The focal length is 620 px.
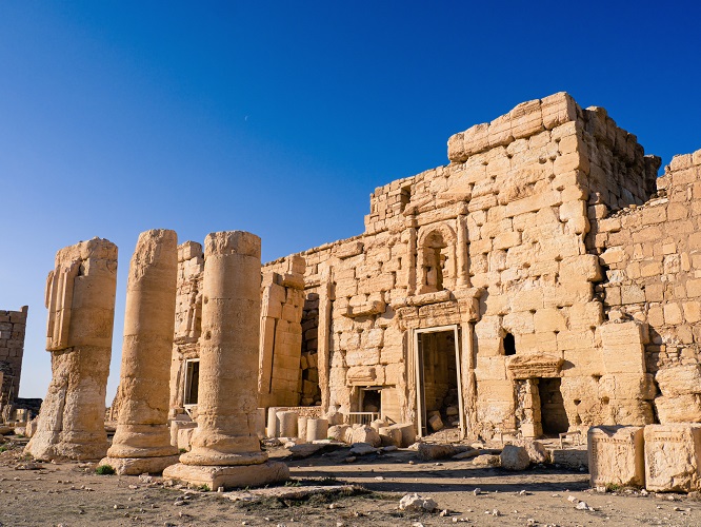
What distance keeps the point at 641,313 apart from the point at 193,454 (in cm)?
893

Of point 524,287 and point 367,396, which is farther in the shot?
point 367,396

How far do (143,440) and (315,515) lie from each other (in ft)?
18.0

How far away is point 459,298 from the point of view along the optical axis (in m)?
14.9

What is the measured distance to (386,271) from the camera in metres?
17.1

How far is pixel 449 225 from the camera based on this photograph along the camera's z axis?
15742mm

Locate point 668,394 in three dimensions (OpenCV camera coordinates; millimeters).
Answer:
(5974, 2459, 11555)

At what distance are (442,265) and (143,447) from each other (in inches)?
370

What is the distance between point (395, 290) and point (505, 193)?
4.00 m

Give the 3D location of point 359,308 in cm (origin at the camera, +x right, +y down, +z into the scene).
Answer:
(25, 125, 1714)

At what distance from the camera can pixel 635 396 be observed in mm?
11820

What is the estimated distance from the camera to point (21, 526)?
6.40 meters

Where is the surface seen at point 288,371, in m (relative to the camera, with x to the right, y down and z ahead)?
(-1.95, 3.41, 19.47)

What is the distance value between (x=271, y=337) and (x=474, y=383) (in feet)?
23.4

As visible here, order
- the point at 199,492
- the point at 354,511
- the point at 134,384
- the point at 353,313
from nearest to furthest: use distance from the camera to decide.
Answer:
the point at 354,511
the point at 199,492
the point at 134,384
the point at 353,313

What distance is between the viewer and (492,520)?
656 centimetres

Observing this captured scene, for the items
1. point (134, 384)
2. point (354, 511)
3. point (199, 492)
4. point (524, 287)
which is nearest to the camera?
point (354, 511)

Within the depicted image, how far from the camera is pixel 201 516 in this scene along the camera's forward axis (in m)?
6.88

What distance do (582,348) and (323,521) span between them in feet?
26.5

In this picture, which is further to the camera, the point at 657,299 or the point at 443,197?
the point at 443,197

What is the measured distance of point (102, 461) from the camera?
11008 millimetres

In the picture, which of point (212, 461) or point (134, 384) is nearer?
point (212, 461)

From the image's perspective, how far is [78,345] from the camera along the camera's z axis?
13.1 metres
